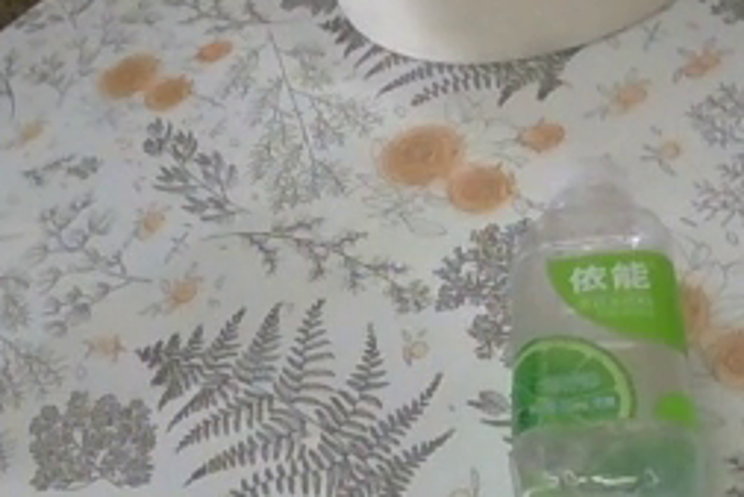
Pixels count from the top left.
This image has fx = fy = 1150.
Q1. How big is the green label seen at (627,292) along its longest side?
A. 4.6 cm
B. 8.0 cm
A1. A

